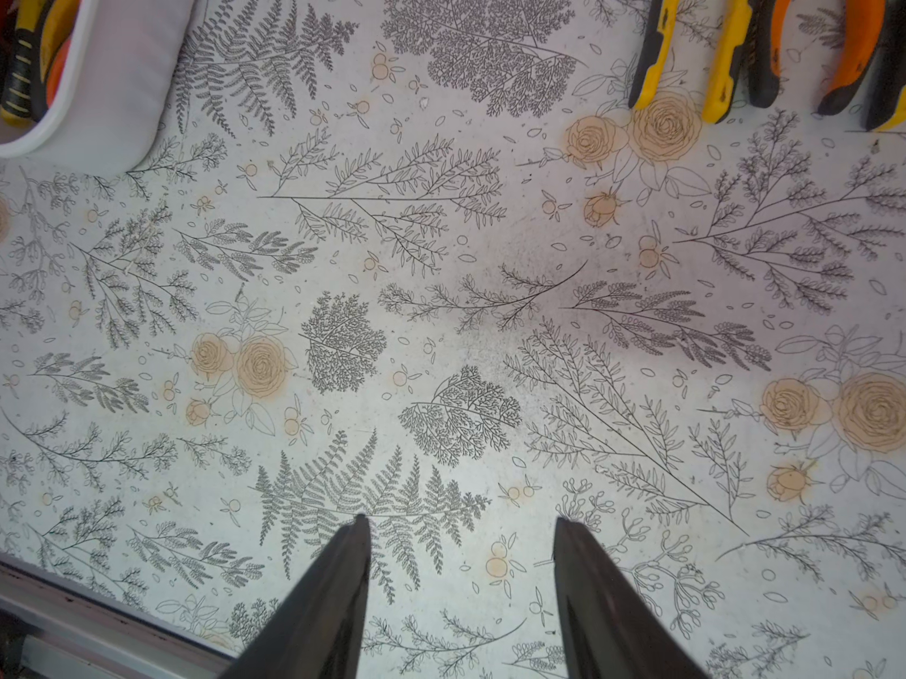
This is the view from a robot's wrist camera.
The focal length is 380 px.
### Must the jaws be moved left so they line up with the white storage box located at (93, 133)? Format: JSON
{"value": true}

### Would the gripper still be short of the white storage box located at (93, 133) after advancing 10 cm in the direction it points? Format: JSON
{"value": true}

